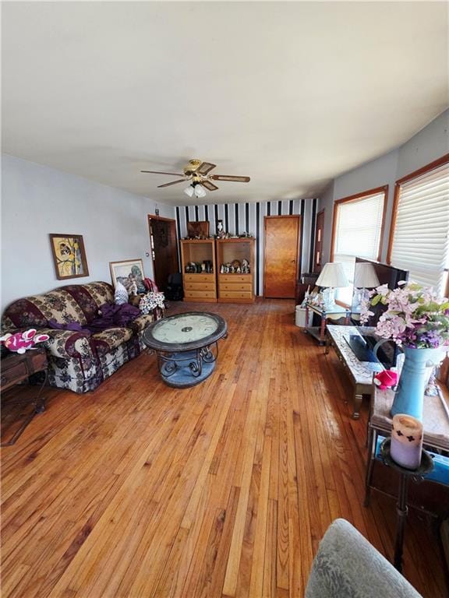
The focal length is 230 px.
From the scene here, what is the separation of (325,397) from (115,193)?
4.30 m

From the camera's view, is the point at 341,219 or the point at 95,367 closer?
the point at 95,367

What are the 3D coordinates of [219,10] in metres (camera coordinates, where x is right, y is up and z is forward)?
(-0.02, 1.18, 0.95)

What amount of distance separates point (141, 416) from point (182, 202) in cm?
480

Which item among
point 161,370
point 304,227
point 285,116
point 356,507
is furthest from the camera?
point 304,227

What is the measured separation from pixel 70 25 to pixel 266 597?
258 cm

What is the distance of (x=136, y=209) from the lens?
4566 millimetres

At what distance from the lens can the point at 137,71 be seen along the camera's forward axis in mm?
1271

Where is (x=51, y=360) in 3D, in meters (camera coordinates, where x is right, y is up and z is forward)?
(-1.71, -0.60, 2.29)

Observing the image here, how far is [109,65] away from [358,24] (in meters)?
1.21

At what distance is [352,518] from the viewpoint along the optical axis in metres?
1.24

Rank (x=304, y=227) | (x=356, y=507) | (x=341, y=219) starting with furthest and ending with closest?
(x=304, y=227) → (x=341, y=219) → (x=356, y=507)

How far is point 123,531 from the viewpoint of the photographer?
1.22 meters

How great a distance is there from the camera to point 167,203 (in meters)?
5.65

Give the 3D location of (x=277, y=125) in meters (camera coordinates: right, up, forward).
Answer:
(0.45, 1.45, 1.93)

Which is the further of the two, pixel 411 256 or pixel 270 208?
pixel 270 208

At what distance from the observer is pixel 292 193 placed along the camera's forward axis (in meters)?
4.64

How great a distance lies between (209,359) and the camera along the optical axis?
2.83m

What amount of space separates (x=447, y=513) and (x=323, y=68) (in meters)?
2.36

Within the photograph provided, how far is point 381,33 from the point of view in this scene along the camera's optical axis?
1.06 metres

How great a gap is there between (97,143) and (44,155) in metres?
0.76

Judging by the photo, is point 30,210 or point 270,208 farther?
point 270,208

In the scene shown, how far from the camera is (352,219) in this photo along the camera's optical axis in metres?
3.28
